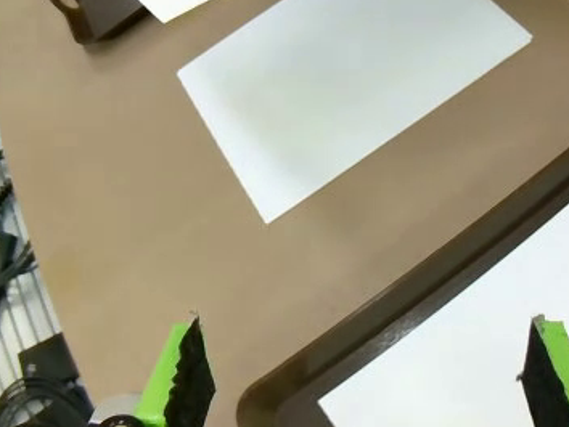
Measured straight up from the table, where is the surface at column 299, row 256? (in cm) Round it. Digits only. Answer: 0
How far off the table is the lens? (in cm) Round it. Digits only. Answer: 45
